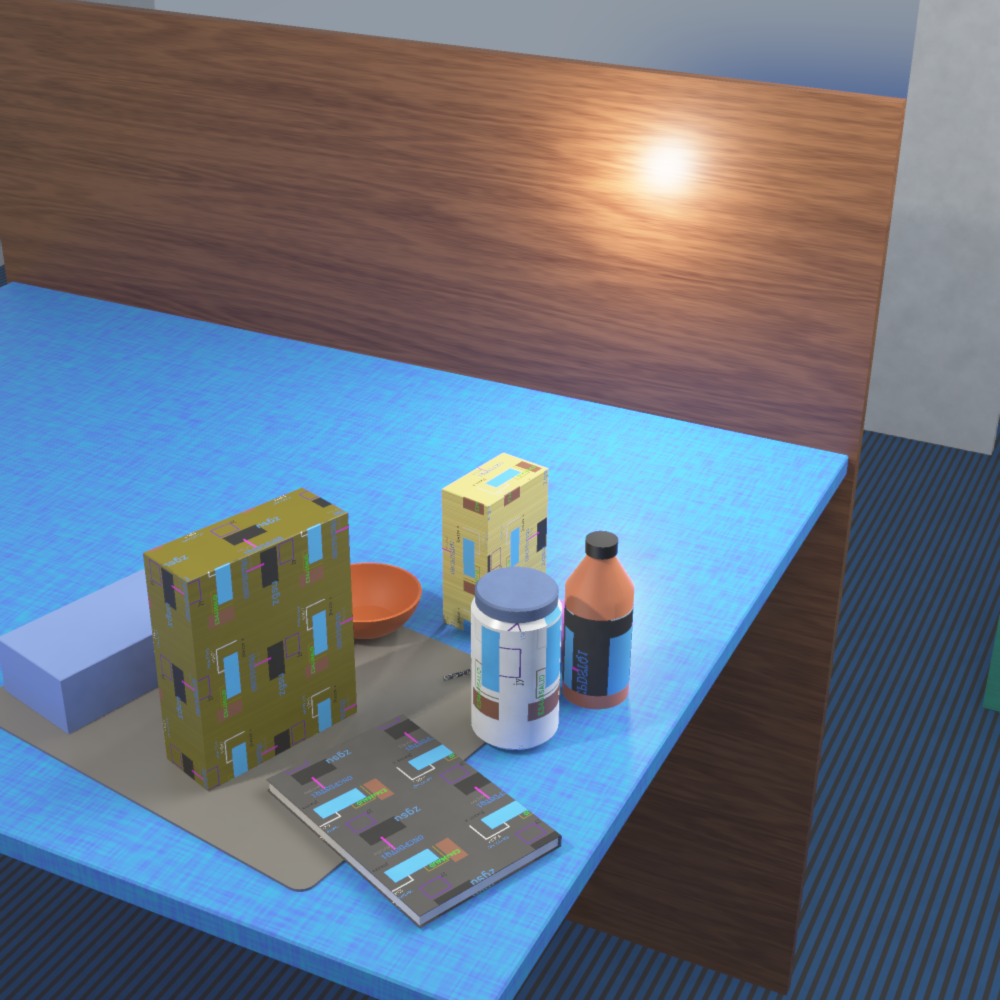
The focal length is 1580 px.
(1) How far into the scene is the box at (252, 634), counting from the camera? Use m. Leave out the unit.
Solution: 1.33
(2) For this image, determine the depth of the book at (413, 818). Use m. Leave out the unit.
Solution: 1.31
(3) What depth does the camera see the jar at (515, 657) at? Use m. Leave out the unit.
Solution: 1.36
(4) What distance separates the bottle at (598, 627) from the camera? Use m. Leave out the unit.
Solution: 1.43
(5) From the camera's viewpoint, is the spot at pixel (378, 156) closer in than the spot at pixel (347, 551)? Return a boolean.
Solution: False
